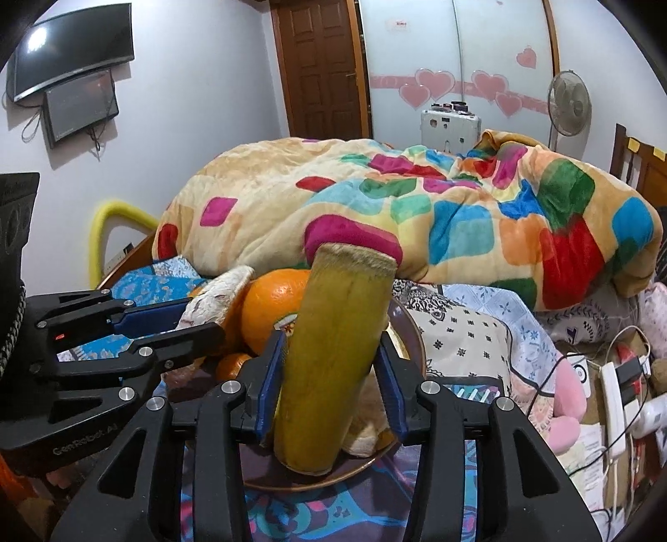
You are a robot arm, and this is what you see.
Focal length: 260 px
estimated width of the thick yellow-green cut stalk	3.4 centimeters.
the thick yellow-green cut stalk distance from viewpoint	9.5 centimeters.
